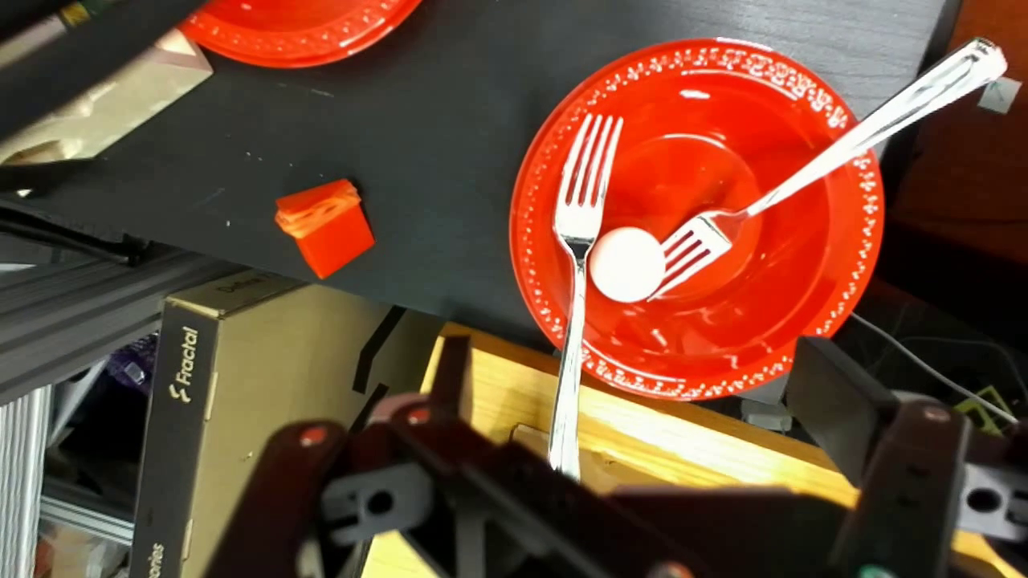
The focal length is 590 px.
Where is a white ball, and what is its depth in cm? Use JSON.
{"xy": [627, 265], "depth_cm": 31.3}
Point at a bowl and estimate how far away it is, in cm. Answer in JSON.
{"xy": [872, 193], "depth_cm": 27.3}
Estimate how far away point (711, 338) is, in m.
0.323
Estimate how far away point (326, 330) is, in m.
0.617
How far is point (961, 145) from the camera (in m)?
1.027
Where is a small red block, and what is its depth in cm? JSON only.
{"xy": [333, 236], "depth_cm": 31.9}
